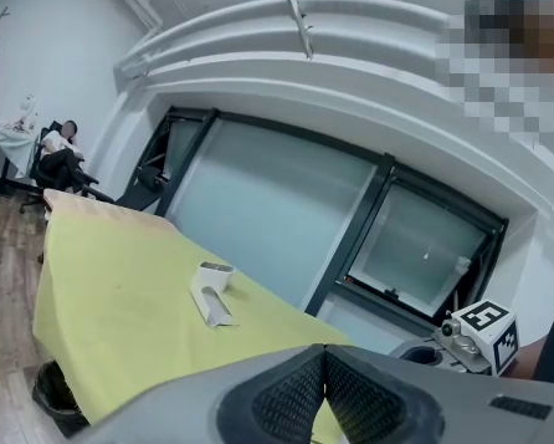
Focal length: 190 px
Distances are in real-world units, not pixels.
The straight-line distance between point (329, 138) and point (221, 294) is 1.2 metres.
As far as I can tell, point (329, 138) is 1.3 metres from the camera.
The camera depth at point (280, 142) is 1.5 metres.
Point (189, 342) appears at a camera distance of 0.3 metres.
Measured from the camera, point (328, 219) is 1.2 metres away.
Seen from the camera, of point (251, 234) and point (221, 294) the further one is point (251, 234).
